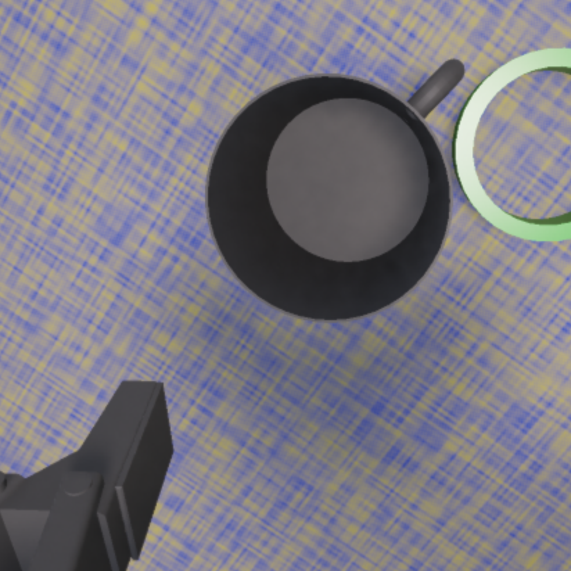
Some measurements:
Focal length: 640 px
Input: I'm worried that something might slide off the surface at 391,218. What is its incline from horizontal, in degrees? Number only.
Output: 0
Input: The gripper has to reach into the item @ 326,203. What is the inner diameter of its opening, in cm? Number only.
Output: 9.2
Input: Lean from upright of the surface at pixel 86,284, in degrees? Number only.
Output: 90
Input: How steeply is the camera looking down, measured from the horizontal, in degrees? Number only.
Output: 73
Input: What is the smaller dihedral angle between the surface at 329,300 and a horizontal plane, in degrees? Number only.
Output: 89
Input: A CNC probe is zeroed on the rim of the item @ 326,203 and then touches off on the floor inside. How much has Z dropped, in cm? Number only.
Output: 9.9
